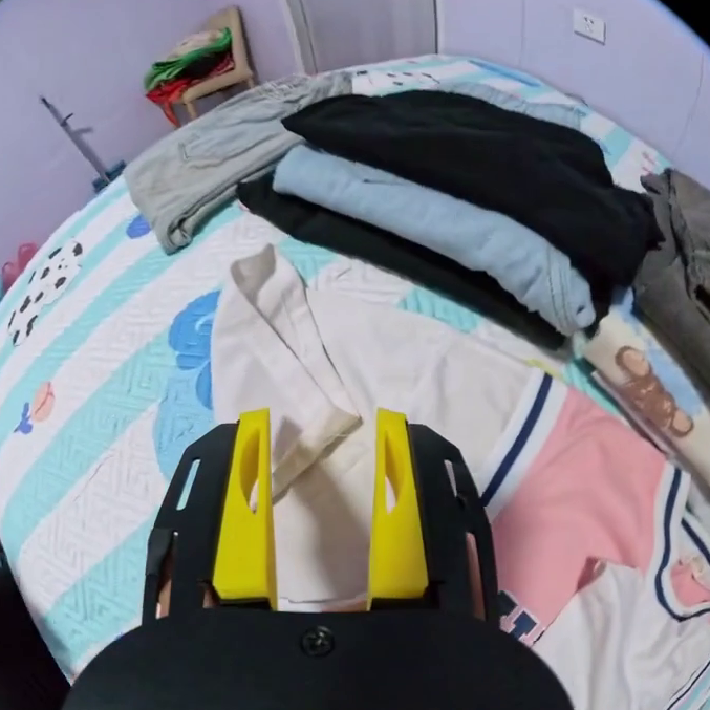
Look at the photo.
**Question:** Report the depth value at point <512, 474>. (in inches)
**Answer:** 5.5

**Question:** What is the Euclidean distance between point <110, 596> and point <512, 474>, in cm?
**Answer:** 27.5

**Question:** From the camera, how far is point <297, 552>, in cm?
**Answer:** 13.0

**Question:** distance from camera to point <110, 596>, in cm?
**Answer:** 10.9

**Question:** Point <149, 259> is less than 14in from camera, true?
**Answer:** Yes.

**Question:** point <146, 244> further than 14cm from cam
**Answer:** Yes.

